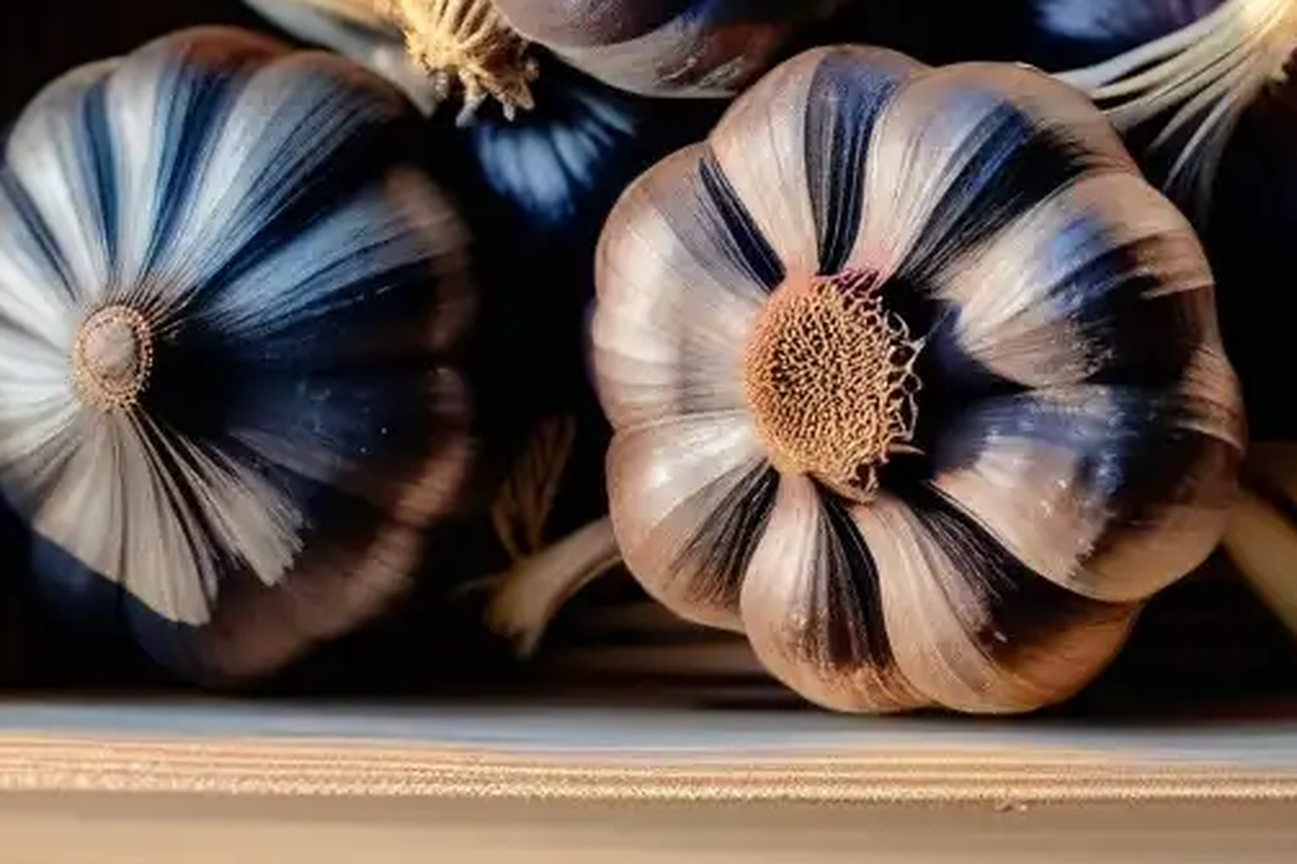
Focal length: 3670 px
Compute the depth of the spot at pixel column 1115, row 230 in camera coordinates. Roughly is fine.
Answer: 329 mm
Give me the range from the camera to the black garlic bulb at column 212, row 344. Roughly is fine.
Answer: 342 mm
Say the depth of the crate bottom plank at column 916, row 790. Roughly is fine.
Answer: 335 mm
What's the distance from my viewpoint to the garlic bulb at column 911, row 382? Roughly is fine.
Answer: 321 mm
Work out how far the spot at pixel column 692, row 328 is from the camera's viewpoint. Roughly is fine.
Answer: 332 mm
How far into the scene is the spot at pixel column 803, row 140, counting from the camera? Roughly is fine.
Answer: 334 mm
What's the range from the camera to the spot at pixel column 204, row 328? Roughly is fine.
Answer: 342 mm
